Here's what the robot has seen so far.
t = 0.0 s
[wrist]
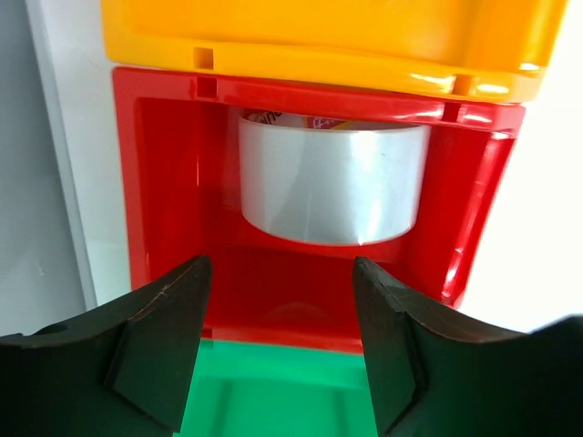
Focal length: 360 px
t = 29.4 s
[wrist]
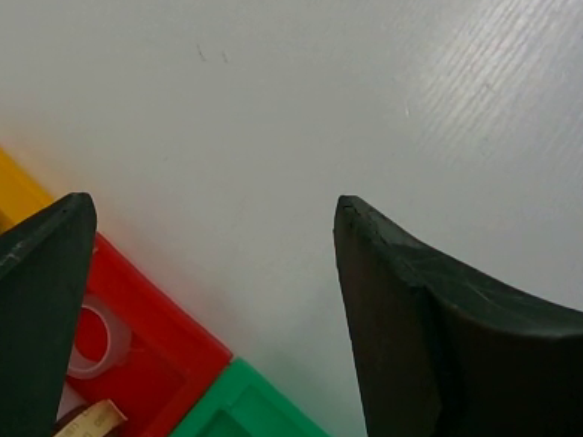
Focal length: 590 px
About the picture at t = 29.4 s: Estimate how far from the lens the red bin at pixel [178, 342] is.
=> 32.5 cm
